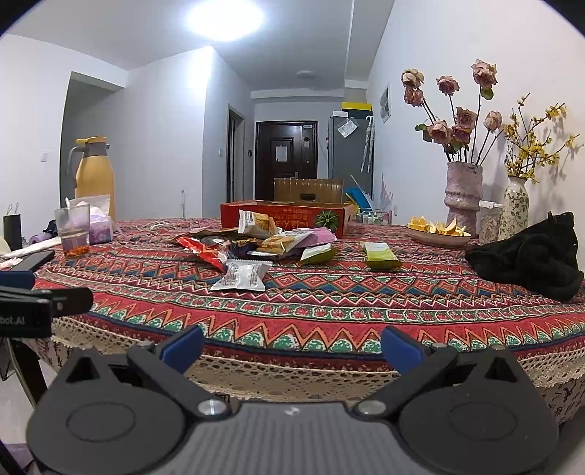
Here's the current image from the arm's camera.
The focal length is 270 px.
How much greater is the camera distance to the spot at column 375, row 126 than to the box @ column 289, row 216? Answer in a sentence.
Relative to the box @ column 289, row 216, the spot at column 375, row 126 is further back by 2.200 m.
How much greater is the camera distance to the spot at column 301, row 199 than to the green packet @ column 380, row 256? Answer in a sentence.
Relative to the green packet @ column 380, row 256, the spot at column 301, row 199 is further back by 1.103 m.
How much greater is the camera distance to the spot at column 171, row 185 than to the spot at column 271, row 334? Answer in a sentence.
Relative to the spot at column 271, row 334, the spot at column 171, row 185 is further back by 2.726 m.
How much greater is the camera distance to the spot at column 239, row 69 than to the spot at column 501, row 206? Answer in a sentence.
Relative to the spot at column 501, row 206, the spot at column 239, row 69 is further back by 2.753 m.
Give me the depth of the spot at column 511, row 141. Answer in a sentence.
Along the camera's viewing axis, the spot at column 511, row 141 is 0.538 m out.
Based on this photo, what's the distance between the green packet @ column 380, row 256 and the box @ column 289, row 216? Answer in a sentence.
Measured in 3D, the distance from the green packet @ column 380, row 256 to the box @ column 289, row 216 is 0.296 m.
